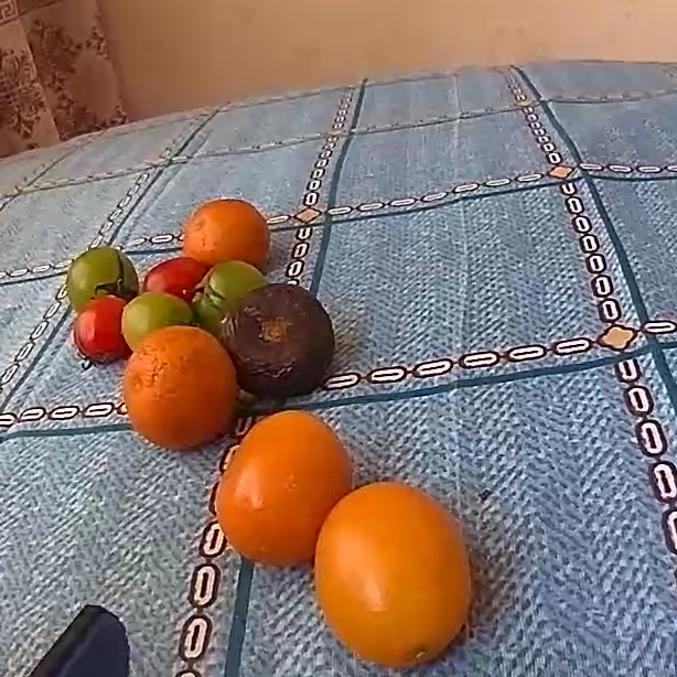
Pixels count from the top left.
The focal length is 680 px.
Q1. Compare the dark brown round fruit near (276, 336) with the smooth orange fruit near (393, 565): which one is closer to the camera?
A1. The smooth orange fruit

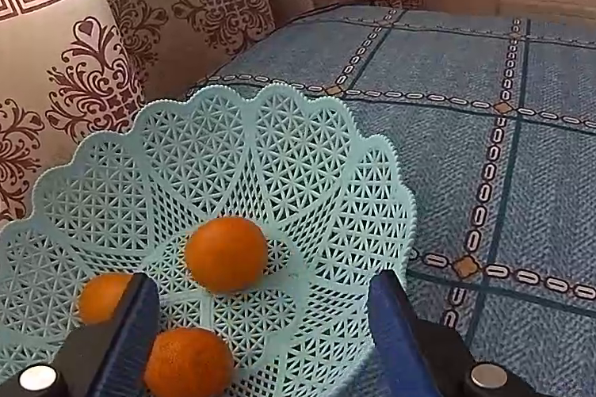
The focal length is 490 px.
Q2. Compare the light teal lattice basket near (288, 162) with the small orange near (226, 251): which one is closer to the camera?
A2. The small orange

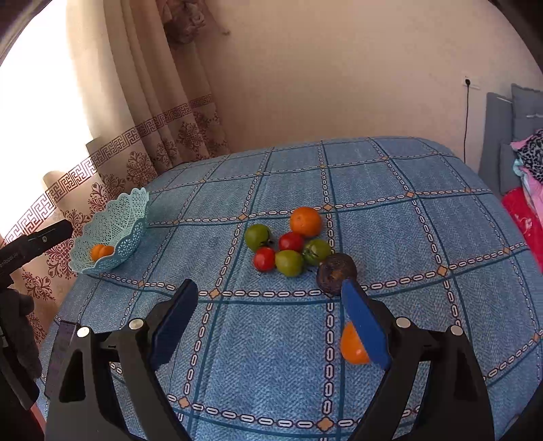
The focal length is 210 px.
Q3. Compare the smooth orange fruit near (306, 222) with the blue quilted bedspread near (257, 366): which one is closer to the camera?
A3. The blue quilted bedspread

